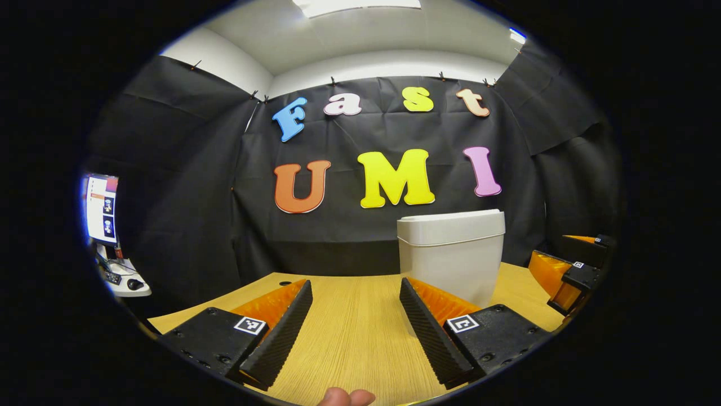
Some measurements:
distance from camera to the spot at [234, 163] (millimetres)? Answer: I'd estimate 745 mm.
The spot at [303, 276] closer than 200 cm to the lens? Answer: Yes
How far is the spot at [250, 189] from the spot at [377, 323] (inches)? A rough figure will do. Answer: They're about 32 in apart.
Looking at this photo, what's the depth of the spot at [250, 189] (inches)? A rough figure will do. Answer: Estimated at 30 in.
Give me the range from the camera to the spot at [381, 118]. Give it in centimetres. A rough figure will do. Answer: About 82 cm from the camera.
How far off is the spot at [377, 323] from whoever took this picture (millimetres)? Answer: I'd estimate 341 mm.
